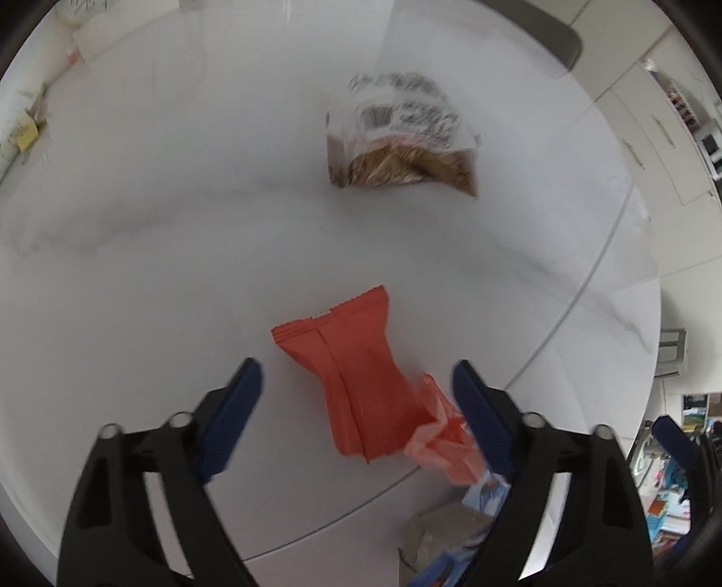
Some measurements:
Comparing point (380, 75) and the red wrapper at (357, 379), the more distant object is point (380, 75).
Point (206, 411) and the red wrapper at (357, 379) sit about sixty-three millimetres from each other.
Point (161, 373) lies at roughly one hundred twenty-one millimetres from the camera.
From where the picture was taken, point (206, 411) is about seventy-two millimetres away.
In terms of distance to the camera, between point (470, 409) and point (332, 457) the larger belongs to point (332, 457).
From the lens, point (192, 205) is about one hundred forty-one millimetres away.
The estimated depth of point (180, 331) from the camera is one hundred twenty-seven millimetres.
